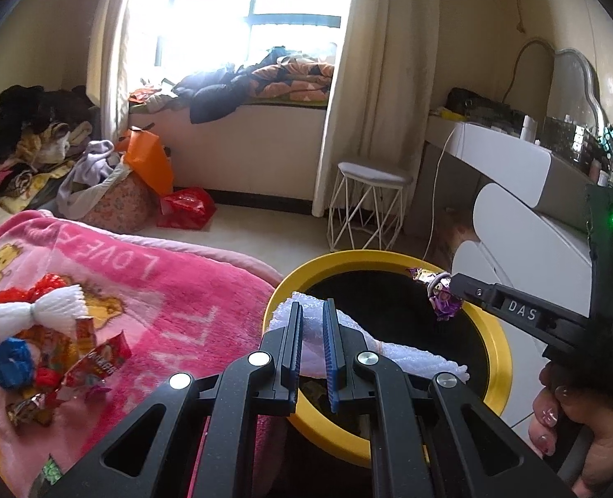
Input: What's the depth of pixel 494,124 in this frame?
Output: Approximately 81.6 cm.
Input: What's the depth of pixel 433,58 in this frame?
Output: Approximately 87.0 cm.
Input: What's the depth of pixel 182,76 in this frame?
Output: Approximately 141.5 cm.
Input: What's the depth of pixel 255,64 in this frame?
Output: Approximately 116.8 cm.
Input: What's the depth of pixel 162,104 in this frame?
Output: Approximately 122.5 cm.
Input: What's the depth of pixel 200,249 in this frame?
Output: Approximately 34.8 cm.
